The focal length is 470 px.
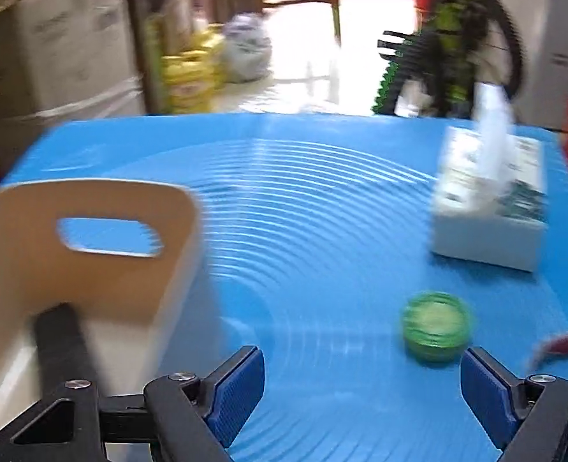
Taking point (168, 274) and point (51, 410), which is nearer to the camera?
point (51, 410)

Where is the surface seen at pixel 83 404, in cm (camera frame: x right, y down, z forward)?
(-4.0, 3.3, 8.3)

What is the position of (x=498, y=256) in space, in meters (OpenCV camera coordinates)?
(0.168, 0.019, 0.347)

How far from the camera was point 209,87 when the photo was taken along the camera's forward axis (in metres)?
1.55

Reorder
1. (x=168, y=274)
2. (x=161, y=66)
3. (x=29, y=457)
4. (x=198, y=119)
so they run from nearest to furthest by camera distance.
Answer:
(x=29, y=457) < (x=168, y=274) < (x=198, y=119) < (x=161, y=66)

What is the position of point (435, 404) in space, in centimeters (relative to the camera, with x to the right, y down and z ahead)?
(9.3, 11.0, 27.6)

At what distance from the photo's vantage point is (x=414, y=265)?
371 mm

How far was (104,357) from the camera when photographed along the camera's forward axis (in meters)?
0.33

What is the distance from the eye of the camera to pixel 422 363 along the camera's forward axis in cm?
30.2

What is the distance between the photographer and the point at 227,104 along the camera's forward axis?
1.67 m

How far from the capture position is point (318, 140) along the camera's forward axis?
1.742 ft

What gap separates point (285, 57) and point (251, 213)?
1.74m

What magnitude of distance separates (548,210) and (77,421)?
0.44 meters

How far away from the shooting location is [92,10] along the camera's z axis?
102.3 cm

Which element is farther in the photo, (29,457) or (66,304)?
(66,304)

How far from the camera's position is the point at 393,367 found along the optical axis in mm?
303

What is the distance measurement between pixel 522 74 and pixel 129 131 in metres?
1.20

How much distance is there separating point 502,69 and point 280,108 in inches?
29.75

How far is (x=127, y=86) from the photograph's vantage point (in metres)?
1.24

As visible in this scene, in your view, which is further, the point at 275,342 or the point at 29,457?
the point at 275,342

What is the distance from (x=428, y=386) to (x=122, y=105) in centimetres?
117.2

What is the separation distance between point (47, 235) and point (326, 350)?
0.730 ft

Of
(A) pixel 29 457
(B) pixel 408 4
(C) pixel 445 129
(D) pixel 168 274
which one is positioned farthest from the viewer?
(B) pixel 408 4
